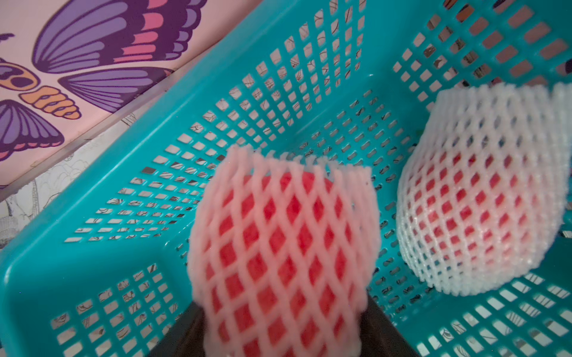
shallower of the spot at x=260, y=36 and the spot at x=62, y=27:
the spot at x=260, y=36
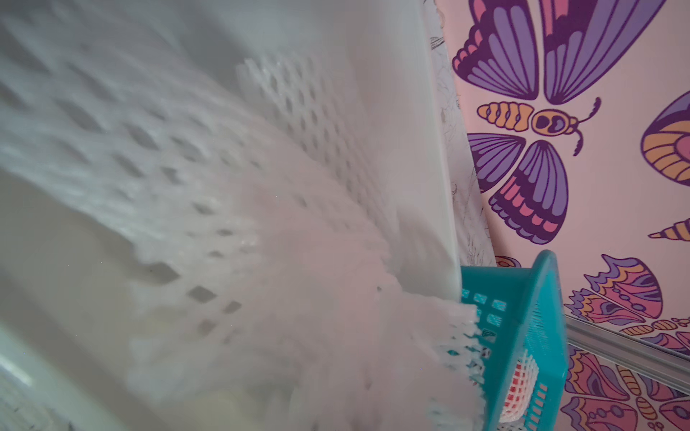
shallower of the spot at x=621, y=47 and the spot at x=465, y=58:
the spot at x=621, y=47
